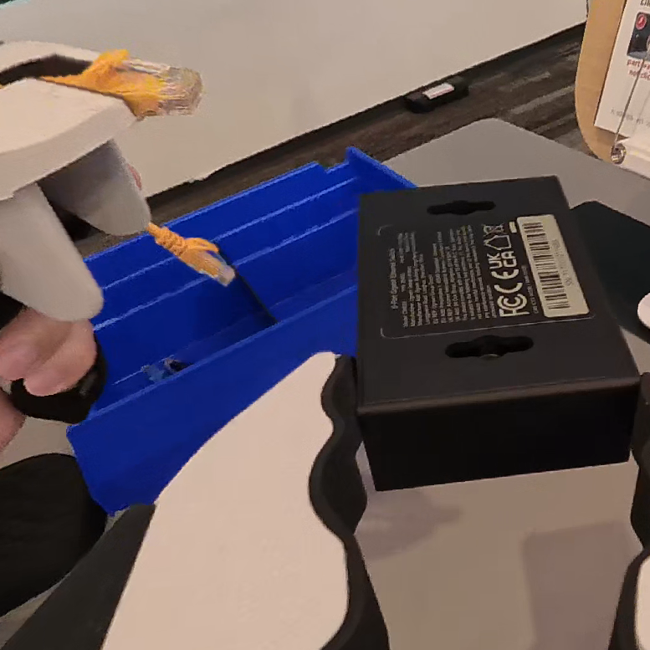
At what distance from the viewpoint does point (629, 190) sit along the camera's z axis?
0.65m

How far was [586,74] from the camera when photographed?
44.8 cm

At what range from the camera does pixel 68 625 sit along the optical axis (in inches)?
3.07

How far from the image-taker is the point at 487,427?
4.78 inches

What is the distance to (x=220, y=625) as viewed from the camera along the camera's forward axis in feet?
0.24

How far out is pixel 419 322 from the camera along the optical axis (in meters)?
0.14

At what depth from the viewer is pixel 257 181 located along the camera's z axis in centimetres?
307.2

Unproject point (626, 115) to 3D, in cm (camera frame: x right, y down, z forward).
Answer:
(19.0, -13.0, 41.1)

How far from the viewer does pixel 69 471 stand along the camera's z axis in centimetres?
52.8

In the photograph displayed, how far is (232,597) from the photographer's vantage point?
78 mm
